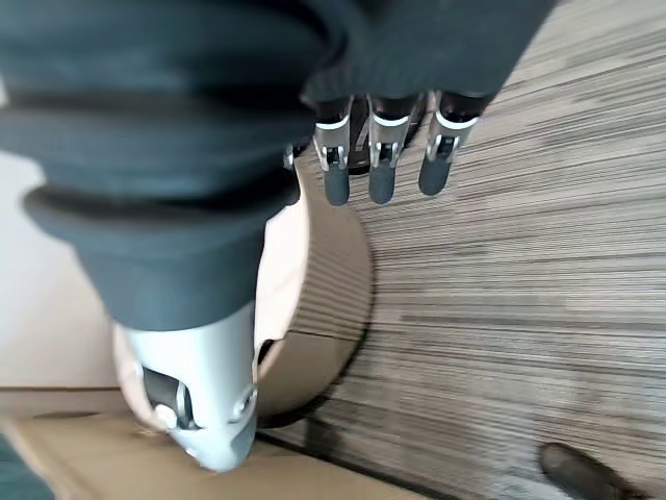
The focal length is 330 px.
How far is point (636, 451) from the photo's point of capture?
469mm

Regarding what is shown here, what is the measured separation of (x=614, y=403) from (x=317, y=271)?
0.50 metres

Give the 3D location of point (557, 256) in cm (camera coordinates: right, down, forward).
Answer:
(42.4, -1.9, 58.4)

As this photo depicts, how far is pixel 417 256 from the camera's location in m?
0.71

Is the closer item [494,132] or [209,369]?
[209,369]

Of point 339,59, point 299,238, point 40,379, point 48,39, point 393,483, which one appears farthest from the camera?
point 40,379

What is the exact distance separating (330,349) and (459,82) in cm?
60.9

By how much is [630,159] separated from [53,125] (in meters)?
0.79

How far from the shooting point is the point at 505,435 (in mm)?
557

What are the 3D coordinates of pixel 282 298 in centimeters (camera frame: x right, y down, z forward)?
(-5.5, 4.9, 52.1)

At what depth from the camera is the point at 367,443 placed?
0.66 metres

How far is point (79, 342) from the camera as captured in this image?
2.624 feet

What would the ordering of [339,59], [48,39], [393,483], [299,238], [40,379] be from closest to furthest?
[48,39]
[339,59]
[299,238]
[393,483]
[40,379]

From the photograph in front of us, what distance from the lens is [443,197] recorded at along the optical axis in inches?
28.33

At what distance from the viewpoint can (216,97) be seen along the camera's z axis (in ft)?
0.15

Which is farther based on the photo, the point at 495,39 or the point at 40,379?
the point at 40,379

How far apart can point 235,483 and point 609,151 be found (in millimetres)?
821

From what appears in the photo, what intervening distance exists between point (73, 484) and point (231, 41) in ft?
1.73

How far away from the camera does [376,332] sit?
0.72 meters

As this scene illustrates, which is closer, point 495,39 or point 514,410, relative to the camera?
point 495,39

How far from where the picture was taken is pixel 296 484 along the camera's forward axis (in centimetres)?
51.1

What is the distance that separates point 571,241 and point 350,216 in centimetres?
41.1

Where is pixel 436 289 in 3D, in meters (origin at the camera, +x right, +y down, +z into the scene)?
(0.245, 0.044, 0.676)
